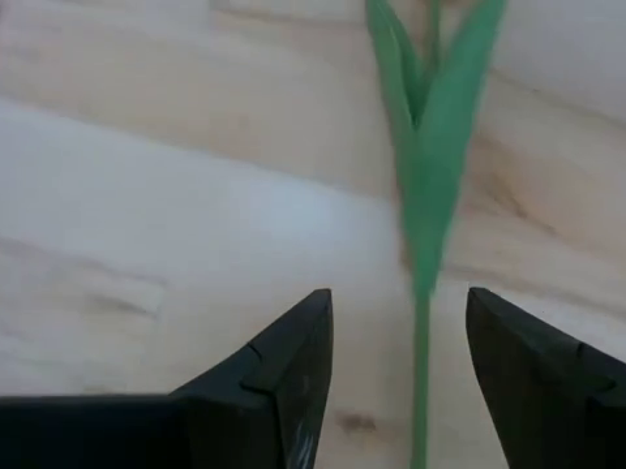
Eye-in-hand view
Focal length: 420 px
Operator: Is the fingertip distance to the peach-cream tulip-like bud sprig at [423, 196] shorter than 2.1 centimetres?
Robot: no
